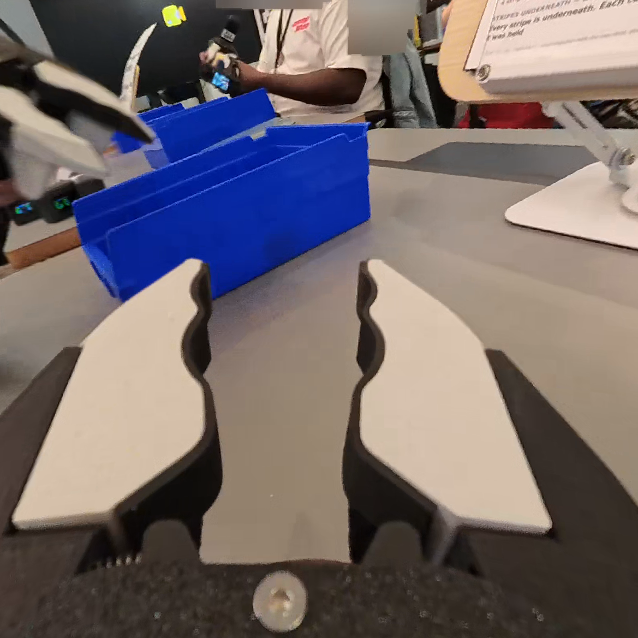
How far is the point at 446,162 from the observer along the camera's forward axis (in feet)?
1.988

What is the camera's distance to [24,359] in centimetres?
40.8

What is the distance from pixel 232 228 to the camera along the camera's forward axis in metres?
0.396

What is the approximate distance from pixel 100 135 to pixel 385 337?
13.00 inches

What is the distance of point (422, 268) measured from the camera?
38.2 centimetres

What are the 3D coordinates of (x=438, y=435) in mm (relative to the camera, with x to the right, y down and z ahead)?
(20, 19, 76)

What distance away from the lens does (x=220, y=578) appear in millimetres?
52

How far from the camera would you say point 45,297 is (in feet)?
1.758

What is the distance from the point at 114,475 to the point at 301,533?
158 mm

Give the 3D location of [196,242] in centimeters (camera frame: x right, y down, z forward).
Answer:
(-10.9, -6.9, 37.9)

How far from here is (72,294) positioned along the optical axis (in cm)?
52.4

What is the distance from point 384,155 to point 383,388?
69.8cm

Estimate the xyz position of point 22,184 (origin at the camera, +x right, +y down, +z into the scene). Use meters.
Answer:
(-0.202, -0.092, 0.279)

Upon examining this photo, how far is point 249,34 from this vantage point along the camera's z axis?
3.690 metres

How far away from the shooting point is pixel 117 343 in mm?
90
